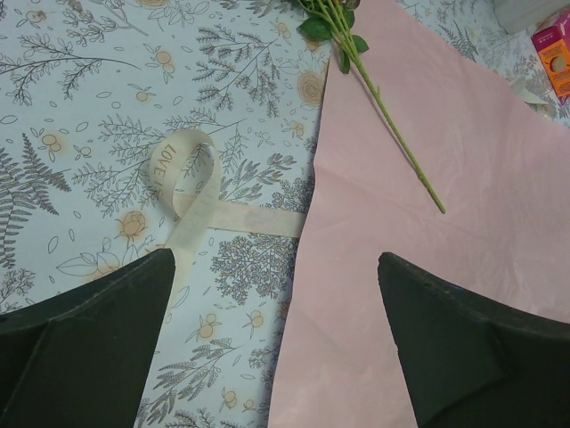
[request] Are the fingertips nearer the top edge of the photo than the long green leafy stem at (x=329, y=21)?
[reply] No.
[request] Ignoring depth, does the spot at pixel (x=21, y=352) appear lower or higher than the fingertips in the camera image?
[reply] The spot at pixel (x=21, y=352) is lower in the camera image.
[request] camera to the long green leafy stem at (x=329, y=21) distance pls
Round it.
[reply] Somewhere near 15 inches.
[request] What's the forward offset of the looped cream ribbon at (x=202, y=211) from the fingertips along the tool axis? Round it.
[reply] Close to 4 inches.
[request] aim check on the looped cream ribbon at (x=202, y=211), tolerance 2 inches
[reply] No.
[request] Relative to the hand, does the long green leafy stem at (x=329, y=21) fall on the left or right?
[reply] Right, I think.
